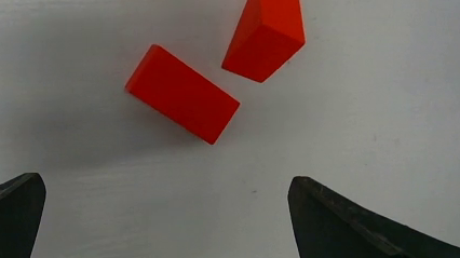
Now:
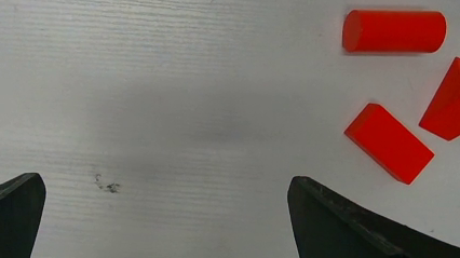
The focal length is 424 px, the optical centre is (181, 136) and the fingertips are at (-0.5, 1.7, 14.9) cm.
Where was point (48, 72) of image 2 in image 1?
out of view
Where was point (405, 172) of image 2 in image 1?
[207, 129]
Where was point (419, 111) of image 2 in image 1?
[220, 49]
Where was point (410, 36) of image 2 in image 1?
out of view
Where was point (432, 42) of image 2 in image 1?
out of view
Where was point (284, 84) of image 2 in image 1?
[27, 30]
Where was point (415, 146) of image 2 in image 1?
[215, 95]
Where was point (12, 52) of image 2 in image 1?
out of view
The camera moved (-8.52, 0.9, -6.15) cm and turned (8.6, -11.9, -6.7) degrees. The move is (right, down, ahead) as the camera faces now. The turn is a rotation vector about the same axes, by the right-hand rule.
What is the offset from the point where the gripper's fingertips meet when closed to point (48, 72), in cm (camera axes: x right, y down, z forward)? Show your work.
Match in image 1: out of view, so can't triangulate
Estimated depth ≈ 24.7 cm
Right of the camera = (x − centre x) × depth / focal length = (48 − 181) × 24.7 / 424 = -7.7 cm
Down from the camera = (y − centre y) × depth / focal length = (72 − 136) × 24.7 / 424 = -3.7 cm
From the fingertips = (right, down, depth) − fingertips = (-7.7, -3.7, 24.7) − (-0.5, 1.7, 14.9) = (-7.2, -5.4, 9.8) cm
Between the fingers? no
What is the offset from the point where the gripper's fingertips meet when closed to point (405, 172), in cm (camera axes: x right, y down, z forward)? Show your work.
Match in image 1: (207, 129)
Lens distortion: small
Without the rotation = (207, 129) rotated by (-8.6, 11.9, 6.7) degrees = (295, 203)
Parallax in x = 295 − 405 = -110 px
Pixels from centre = 295 − 181 = 114 px
Depth = (focal length × move right − pixels from centre × move ahead) / parallax = (424 × (-8.52) − 114 × (-6.15)) / (-110) = (-3612.48 − (-701.1)) / (-110) = -2911.38 / (-110) = 26.5 cm
Right of the camera ≈ 14.2 cm
Down from the camera ≈ 2.3 cm
From the fingertips = (right, down, depth) − fingertips = (14.2, 2.3, 26.5) − (-0.5, 1.7, 14.9) = (14.7, 0.6, 11.6) cm
Between the fingers? no
